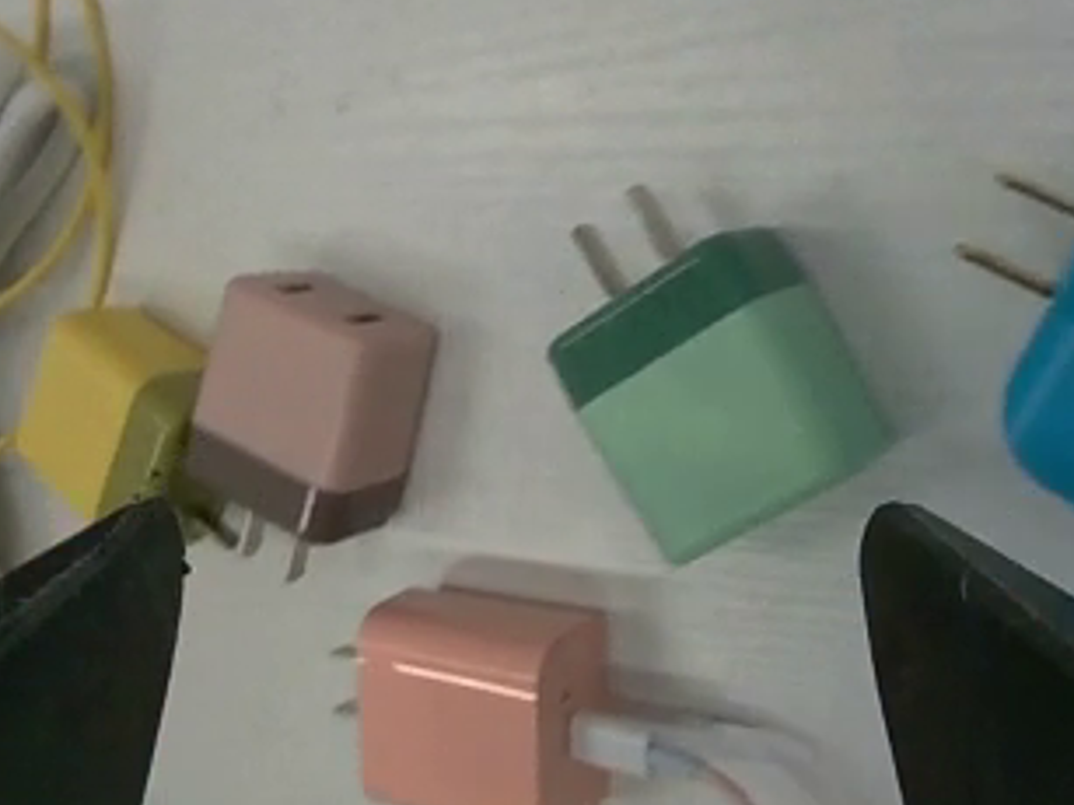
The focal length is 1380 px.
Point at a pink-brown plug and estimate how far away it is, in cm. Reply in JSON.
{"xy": [316, 404], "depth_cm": 26.7}
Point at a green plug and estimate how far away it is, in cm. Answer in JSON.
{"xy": [732, 386], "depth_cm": 22.1}
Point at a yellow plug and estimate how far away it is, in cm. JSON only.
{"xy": [110, 404], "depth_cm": 29.4}
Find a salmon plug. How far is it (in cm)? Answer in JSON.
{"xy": [484, 715], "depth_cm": 25.4}
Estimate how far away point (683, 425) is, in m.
0.226
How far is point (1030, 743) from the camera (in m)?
0.100
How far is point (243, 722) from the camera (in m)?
0.324
